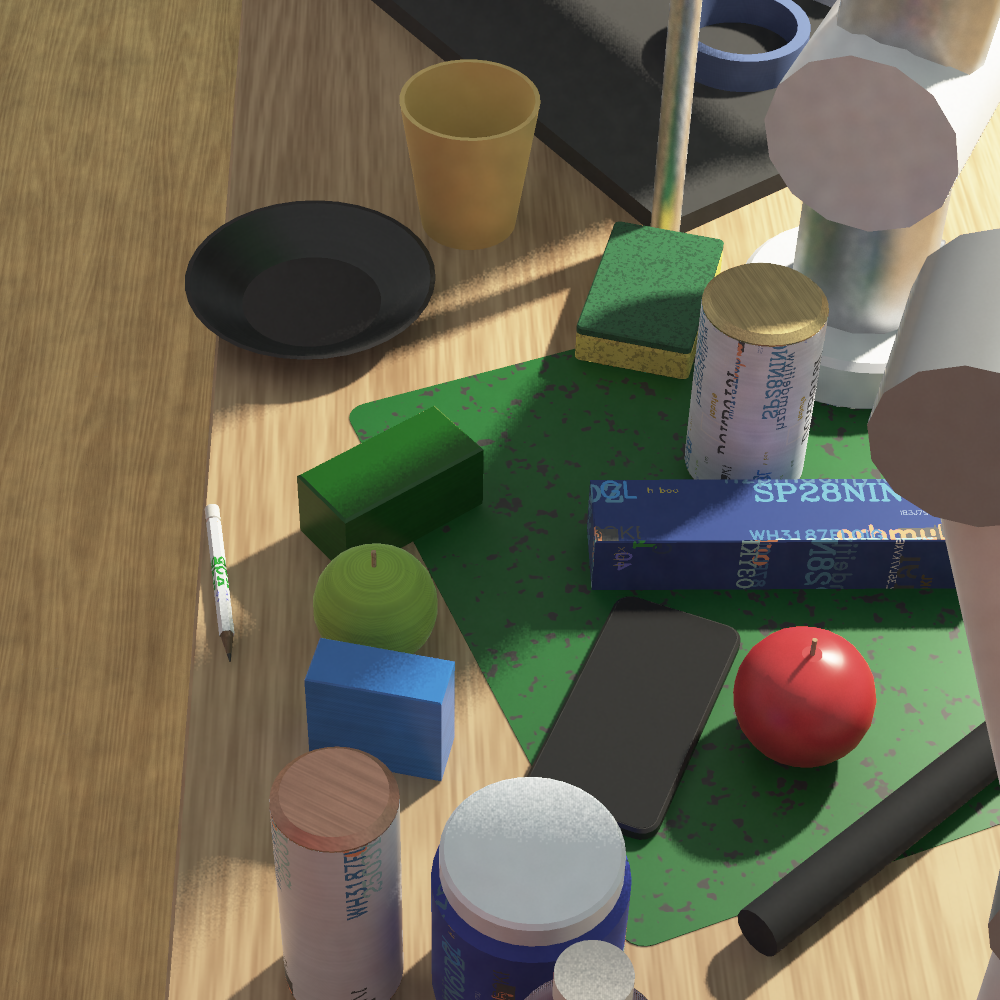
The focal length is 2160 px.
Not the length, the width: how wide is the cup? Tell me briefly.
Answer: About 7.2 cm, judging by the image.
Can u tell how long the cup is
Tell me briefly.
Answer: Looks like 11.6 cm.
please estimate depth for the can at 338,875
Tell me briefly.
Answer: 87.2 cm from the camera.
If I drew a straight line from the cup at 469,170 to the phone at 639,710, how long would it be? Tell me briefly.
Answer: Estimated: 37.9 cm.
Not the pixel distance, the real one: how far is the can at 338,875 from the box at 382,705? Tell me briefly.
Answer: Just about 15.4 cm.
